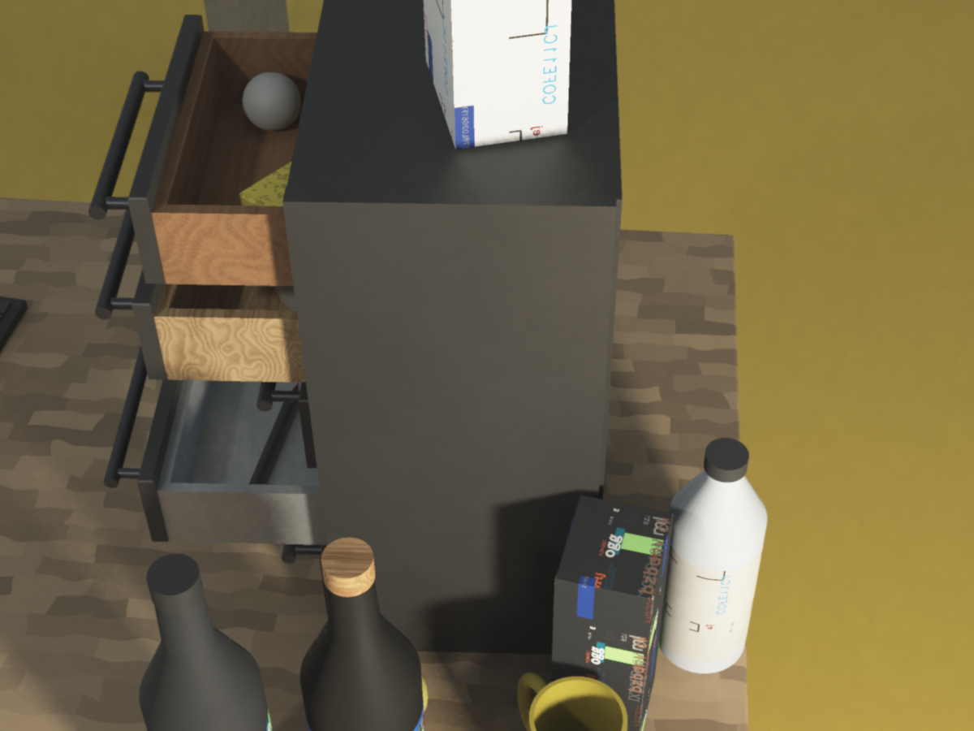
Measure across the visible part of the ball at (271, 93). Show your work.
Physical span ≈ 3.9 cm
Opposite edges: (271, 72), (271, 130)
Span in pixels = 130 − 72 = 58 px
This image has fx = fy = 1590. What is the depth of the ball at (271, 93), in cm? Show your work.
Depth = focal length × physical span ÷ span in pixels = 1590 × 3.9 ÷ 58 = 106.9 cm
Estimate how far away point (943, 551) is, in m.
2.230
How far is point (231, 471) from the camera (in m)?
1.222
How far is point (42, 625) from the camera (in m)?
1.247
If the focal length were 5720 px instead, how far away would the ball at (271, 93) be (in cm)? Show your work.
Depth = focal length × physical span ÷ span in pixels = 5720 × 3.9 ÷ 58 = 384.6 cm
